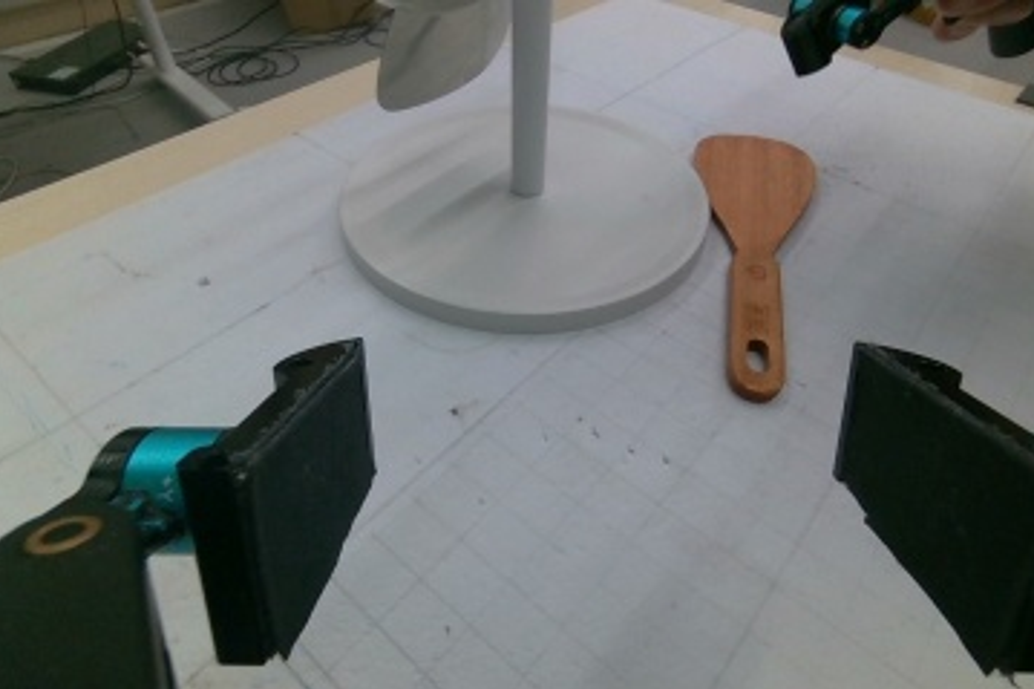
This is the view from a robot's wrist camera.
With the gripper opened to 1.4 cm, will the spatula handle near <753, 347> fit between the fingers? (Y/N)
N.

How far into the scene is the wooden spatula near <758, 174>, counting from the camera? Tell me briefly.
38.5 cm, roughly.

Camera-to-spatula handle near <753, 347> range? Tell me briefly.
29.0 cm, roughly.

